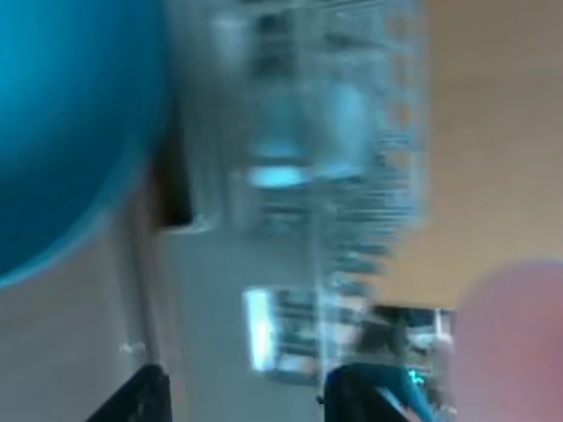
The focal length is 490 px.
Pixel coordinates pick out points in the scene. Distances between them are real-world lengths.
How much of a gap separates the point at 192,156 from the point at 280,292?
0.306ft

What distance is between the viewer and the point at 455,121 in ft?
2.761

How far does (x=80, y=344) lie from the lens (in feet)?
0.750

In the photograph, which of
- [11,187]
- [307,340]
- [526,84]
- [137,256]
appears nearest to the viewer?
[11,187]

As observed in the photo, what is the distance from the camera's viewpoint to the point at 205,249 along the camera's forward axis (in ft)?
0.930

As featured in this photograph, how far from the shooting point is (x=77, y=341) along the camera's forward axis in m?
0.227

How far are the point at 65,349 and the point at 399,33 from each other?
0.596 m

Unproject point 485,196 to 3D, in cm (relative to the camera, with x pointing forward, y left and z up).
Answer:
(86.0, -34.8, 2.4)

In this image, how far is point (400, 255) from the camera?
938 millimetres

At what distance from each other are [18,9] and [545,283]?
0.762 ft

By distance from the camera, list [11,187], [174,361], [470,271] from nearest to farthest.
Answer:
[11,187], [174,361], [470,271]

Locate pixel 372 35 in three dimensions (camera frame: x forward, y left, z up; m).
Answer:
(0.660, -0.119, 0.234)

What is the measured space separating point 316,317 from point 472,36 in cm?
68.0

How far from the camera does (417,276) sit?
3.074 feet

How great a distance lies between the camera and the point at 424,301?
0.946 metres

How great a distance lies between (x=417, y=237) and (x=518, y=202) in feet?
0.579

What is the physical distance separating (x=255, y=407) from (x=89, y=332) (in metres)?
0.125

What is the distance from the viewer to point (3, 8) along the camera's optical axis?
183 millimetres

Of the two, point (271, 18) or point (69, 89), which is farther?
point (271, 18)

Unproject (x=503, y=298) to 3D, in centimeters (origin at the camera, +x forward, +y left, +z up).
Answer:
(19.7, -8.7, -3.5)

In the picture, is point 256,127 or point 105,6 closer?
point 105,6

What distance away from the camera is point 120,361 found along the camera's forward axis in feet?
0.846
